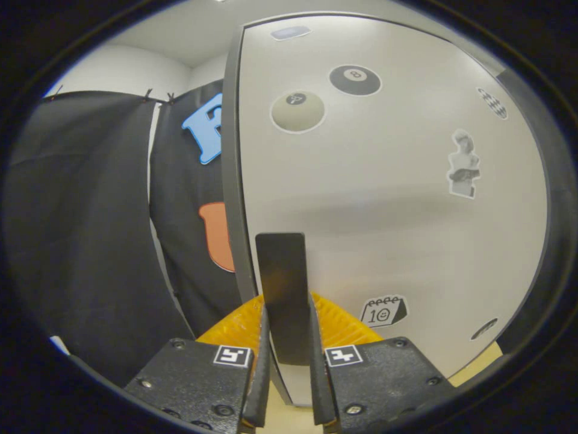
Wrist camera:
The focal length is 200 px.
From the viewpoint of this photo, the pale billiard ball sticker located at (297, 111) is 15.4 centimetres away.
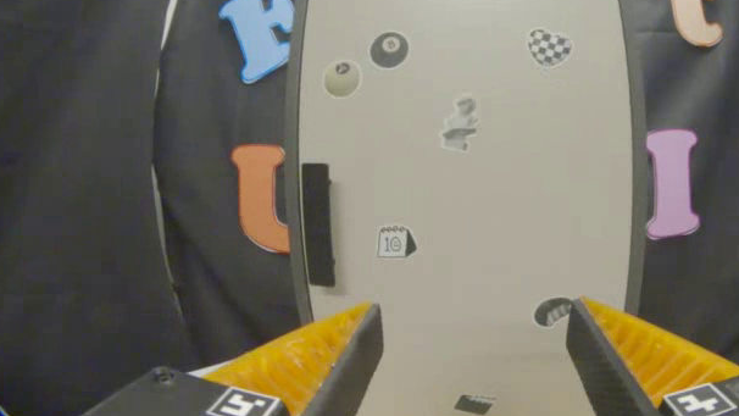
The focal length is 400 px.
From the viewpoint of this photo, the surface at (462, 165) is 39.9 centimetres away.
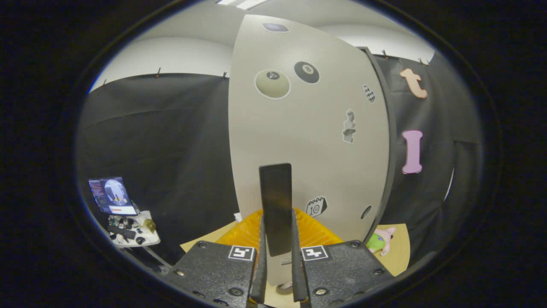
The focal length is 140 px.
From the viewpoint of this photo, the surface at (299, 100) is 14.8 centimetres away.
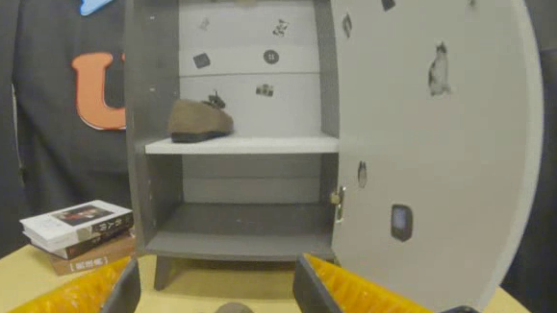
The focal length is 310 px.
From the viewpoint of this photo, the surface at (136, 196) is 46.8 centimetres away.
